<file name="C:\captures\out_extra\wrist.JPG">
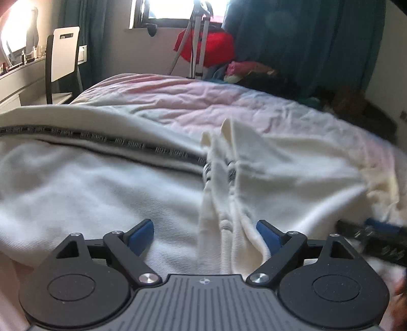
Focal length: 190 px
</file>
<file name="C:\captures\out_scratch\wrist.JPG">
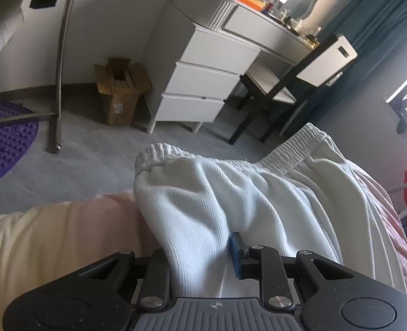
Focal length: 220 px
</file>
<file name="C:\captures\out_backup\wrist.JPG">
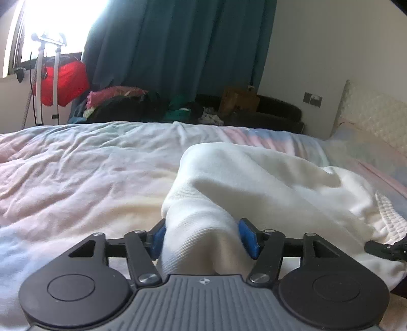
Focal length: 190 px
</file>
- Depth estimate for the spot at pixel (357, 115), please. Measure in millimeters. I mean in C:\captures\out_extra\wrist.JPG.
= 961
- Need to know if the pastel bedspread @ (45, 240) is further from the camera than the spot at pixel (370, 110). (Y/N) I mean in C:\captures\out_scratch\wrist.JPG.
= N
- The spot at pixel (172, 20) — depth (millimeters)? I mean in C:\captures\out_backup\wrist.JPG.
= 1055
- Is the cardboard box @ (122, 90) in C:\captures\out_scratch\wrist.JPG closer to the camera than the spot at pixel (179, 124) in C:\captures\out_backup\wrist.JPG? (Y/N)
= N
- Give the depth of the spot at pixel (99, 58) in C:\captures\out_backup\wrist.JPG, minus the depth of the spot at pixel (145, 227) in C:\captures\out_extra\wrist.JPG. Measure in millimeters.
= 859
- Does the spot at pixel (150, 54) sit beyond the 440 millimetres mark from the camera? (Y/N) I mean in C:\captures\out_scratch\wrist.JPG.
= Y
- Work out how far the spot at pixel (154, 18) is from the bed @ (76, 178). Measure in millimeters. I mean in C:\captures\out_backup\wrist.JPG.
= 1397
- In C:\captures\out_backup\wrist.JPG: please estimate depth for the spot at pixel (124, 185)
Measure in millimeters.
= 260
